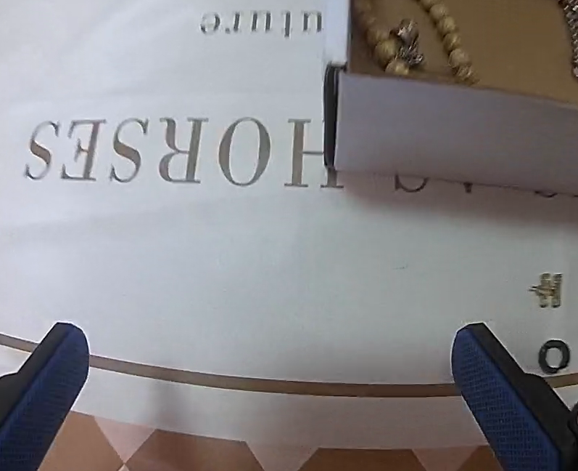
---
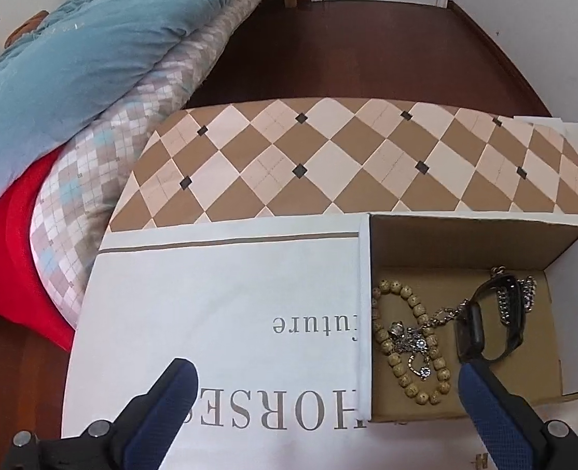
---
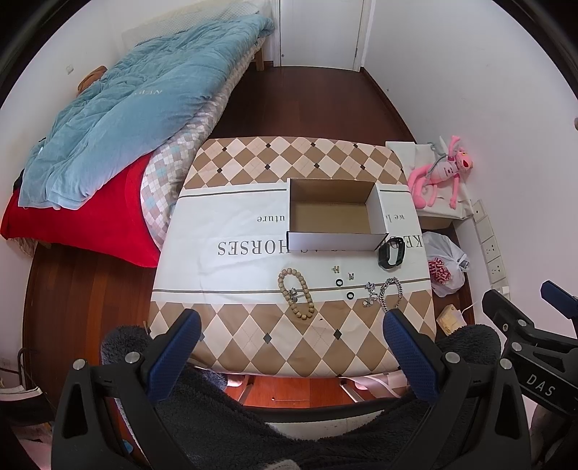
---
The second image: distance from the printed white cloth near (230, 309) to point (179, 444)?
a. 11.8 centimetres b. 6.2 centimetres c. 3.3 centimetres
a. 11.8 centimetres
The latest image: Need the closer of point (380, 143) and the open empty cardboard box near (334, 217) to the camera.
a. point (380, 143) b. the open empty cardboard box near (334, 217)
b. the open empty cardboard box near (334, 217)
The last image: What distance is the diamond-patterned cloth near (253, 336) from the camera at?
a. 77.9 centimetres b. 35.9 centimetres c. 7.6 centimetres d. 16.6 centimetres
b. 35.9 centimetres
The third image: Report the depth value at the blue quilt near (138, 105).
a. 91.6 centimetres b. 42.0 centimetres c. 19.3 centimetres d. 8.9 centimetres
b. 42.0 centimetres
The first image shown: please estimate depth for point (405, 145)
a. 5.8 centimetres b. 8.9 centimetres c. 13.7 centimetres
c. 13.7 centimetres
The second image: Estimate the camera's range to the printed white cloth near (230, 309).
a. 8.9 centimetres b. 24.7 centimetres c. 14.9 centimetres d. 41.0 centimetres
b. 24.7 centimetres
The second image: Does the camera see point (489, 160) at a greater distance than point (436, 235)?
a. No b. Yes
b. Yes
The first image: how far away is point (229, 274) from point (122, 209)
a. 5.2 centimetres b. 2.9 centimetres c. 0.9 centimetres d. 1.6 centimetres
a. 5.2 centimetres
